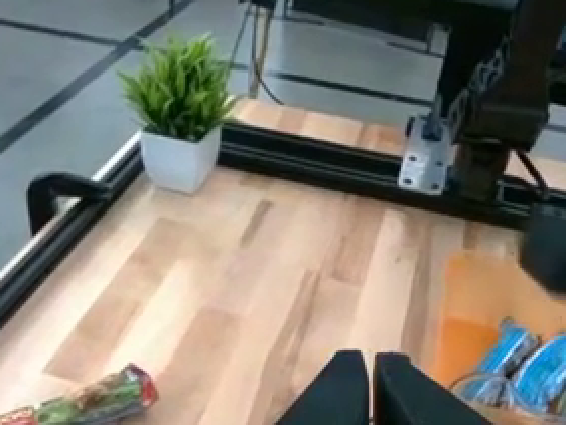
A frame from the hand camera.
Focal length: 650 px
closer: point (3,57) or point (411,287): point (411,287)
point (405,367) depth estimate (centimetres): 9.6
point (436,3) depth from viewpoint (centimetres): 93.6
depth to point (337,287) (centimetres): 60.4
